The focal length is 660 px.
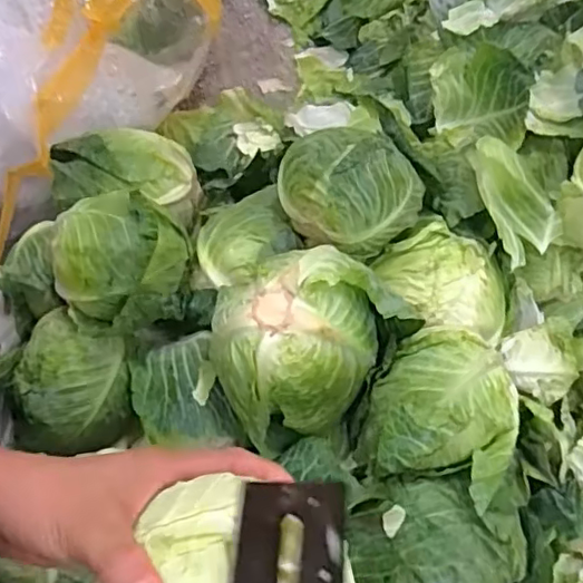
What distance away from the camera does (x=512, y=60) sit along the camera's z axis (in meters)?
0.672

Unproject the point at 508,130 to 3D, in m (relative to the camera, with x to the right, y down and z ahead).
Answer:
(0.229, -0.169, 0.689)

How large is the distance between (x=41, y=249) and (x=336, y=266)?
0.327 meters

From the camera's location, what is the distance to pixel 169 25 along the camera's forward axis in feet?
2.342

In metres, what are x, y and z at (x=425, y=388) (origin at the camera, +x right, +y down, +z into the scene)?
(0.108, 0.078, 0.531)

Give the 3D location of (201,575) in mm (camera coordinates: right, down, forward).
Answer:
(-41, 128, 301)

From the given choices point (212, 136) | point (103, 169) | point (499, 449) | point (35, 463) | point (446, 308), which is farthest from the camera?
point (212, 136)

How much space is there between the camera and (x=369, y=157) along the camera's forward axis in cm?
57.3

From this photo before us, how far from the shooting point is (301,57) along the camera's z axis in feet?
2.979

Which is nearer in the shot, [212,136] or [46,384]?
[46,384]

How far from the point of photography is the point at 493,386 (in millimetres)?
532

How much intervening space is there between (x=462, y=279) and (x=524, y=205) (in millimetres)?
113

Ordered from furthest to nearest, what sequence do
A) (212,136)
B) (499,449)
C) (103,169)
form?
(212,136)
(103,169)
(499,449)

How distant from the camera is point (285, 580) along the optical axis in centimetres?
28.8

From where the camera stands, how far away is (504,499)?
55.5 cm

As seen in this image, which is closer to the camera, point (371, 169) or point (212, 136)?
point (371, 169)

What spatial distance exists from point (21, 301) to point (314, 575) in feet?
1.641

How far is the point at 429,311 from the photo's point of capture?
601 mm

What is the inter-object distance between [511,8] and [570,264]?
31.6cm

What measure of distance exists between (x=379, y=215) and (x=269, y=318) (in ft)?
0.452

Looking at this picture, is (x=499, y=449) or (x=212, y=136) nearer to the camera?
(x=499, y=449)

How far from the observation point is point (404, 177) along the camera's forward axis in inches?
23.40

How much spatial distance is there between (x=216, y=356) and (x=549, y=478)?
30.1 cm
